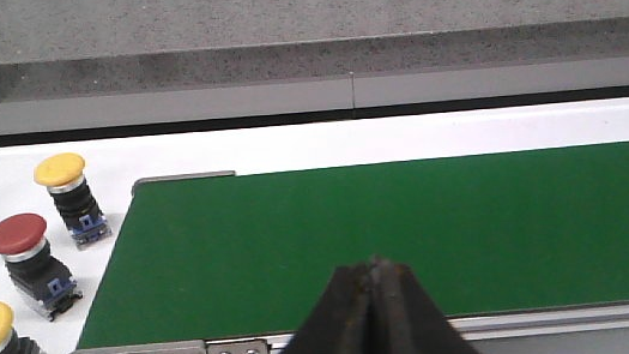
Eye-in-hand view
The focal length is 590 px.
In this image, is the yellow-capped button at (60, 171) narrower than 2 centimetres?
No
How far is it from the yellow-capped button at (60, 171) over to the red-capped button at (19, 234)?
Looks like 7.1 centimetres.
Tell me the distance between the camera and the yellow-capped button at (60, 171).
Estimated at 46.1 centimetres.
